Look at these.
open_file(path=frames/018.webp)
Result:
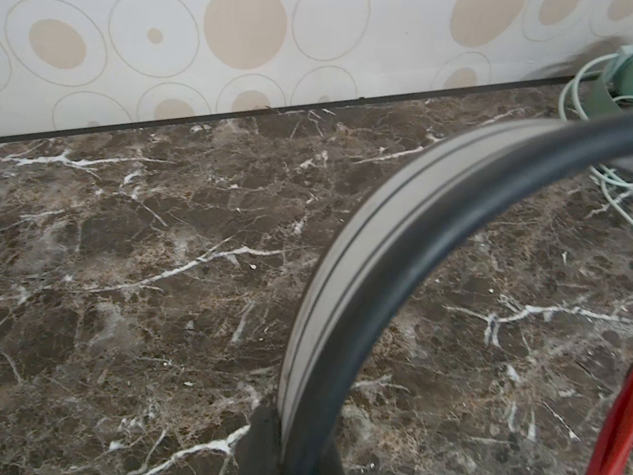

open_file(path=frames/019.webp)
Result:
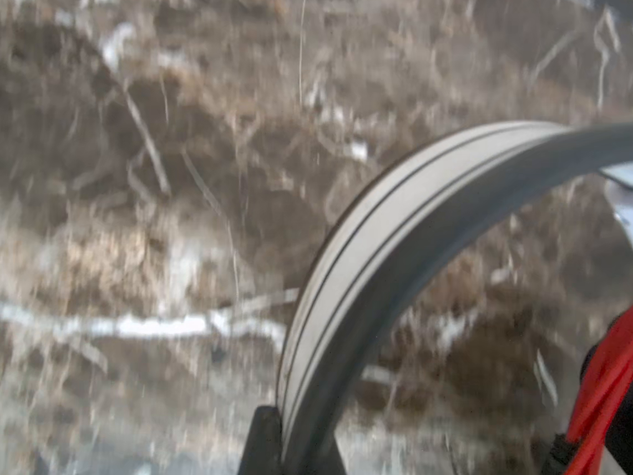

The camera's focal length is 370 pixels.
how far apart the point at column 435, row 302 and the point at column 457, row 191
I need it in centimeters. 13.0 centimetres
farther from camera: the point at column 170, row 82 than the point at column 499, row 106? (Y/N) N
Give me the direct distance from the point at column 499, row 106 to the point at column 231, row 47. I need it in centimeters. 13.8 centimetres
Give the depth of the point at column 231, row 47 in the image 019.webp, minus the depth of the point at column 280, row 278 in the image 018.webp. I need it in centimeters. -22.6 centimetres
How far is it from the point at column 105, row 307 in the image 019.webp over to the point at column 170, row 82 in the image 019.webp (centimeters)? 9.5 centimetres
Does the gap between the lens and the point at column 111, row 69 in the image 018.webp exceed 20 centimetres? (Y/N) Y
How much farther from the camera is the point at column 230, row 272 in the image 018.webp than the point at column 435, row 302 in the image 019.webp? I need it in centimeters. 19.7 centimetres
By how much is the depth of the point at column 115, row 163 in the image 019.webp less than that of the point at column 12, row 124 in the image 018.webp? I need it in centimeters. 31.3 centimetres
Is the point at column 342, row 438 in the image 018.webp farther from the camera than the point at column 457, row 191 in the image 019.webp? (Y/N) Y
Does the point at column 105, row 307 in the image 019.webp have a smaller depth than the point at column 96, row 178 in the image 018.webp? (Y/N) Y
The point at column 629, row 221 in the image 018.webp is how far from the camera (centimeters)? 46.1 centimetres
